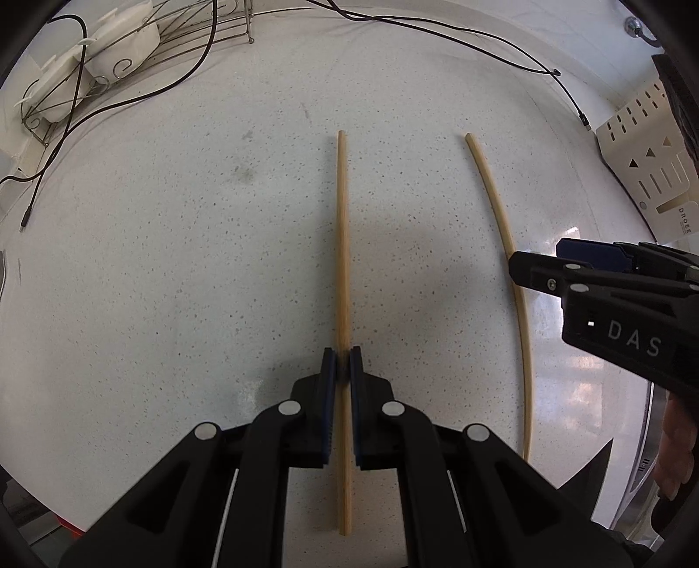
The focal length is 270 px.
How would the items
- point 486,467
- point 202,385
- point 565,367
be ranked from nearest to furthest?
point 486,467, point 202,385, point 565,367

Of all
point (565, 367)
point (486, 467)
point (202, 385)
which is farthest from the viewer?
point (565, 367)

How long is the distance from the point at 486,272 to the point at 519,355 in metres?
0.06

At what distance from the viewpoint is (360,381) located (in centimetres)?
9.2

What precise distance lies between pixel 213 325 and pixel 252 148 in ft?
0.36

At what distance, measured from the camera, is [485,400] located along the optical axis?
136 mm

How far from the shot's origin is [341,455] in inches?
4.88

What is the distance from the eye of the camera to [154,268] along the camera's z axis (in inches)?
5.11

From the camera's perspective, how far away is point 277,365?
0.13 m

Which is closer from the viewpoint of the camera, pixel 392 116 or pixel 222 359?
pixel 222 359

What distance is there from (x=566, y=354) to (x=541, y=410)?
0.150 feet

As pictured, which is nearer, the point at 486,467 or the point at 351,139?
the point at 486,467

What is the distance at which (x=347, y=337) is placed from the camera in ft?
0.43

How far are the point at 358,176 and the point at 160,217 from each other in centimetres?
12.7

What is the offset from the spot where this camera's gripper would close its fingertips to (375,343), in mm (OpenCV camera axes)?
(15, -9, 5)

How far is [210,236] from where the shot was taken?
13.6cm

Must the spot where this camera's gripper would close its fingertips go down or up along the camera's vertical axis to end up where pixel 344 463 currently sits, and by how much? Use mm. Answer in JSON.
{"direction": "down", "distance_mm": 57}

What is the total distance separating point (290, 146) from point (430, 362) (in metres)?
0.15

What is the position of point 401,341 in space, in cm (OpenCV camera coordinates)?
(2.9, 2.5, 13.7)

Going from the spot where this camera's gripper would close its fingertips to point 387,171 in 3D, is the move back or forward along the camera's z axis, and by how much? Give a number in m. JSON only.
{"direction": "forward", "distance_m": 0.021}

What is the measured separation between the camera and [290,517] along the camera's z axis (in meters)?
0.12

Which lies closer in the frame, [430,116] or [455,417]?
[455,417]

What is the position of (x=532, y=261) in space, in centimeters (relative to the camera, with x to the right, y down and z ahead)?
(9.8, -1.7, 11.6)

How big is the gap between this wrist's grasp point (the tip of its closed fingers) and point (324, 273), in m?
0.05

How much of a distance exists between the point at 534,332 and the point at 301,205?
168 millimetres

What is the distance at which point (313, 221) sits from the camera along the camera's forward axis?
14.2 cm

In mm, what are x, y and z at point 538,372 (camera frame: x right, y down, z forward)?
(130, 53, 142)
